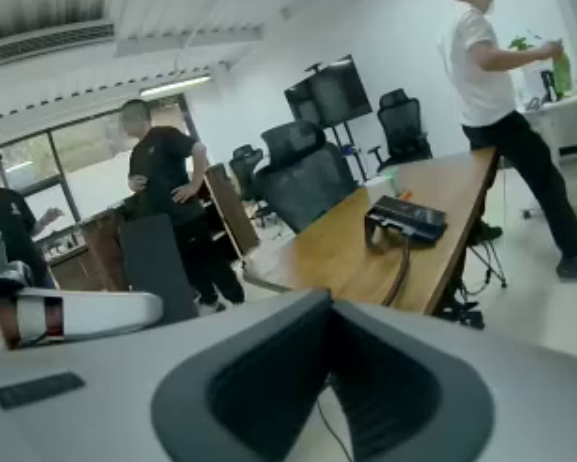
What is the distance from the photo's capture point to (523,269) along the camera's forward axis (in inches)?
47.61

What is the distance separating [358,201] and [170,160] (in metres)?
1.198

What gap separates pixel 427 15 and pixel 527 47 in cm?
104.8

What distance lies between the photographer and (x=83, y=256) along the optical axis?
316.1 cm

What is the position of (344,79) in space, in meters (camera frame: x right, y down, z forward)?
(0.577, -1.571, 2.631)

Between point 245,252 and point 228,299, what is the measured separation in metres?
0.640

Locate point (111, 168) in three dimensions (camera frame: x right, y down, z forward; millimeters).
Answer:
(-2839, -868, 4165)

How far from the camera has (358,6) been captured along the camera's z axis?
7.548ft

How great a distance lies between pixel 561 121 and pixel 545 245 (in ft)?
4.215

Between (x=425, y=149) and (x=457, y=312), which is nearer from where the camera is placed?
(x=457, y=312)

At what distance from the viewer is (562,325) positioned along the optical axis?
2.813 ft

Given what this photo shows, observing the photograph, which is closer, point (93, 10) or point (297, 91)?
point (93, 10)

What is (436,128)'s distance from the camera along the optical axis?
2.375 m

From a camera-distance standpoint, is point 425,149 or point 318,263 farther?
point 425,149

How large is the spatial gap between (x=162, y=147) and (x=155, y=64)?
3131mm

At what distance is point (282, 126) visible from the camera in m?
1.156

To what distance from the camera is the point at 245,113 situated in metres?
4.617

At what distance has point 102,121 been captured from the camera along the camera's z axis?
396.3 cm

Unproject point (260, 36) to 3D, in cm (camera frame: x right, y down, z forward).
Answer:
(-49.9, -284.7, 357.3)

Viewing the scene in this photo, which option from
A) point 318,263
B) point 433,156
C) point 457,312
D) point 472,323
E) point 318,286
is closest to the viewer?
point 318,286

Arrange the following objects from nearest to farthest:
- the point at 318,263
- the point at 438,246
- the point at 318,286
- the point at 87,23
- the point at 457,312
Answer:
the point at 438,246, the point at 318,286, the point at 318,263, the point at 457,312, the point at 87,23

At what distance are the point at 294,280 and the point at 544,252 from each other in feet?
4.646

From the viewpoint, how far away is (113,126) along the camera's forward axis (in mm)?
4069
